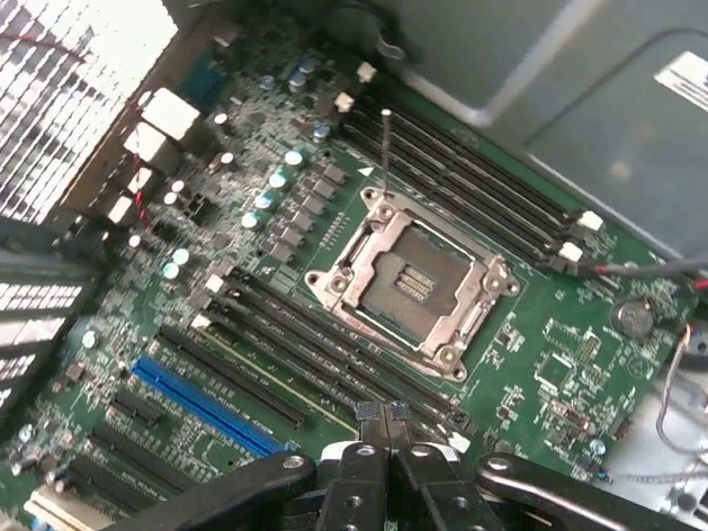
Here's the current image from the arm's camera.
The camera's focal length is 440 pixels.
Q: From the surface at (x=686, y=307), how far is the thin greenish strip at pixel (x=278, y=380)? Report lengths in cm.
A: 23.4 centimeters.
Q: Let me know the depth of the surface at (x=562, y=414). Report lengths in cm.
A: 23.4 centimeters.
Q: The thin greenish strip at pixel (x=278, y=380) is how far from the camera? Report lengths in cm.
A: 23.9 centimeters.
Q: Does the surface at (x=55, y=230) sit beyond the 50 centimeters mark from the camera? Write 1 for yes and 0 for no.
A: 0
